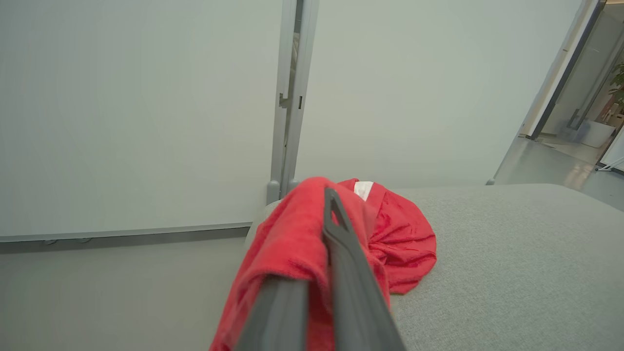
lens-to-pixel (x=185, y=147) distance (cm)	64.8
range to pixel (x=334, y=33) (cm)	60.3
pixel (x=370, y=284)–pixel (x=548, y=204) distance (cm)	79.6
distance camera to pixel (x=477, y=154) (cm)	94.8
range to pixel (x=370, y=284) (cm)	6.3
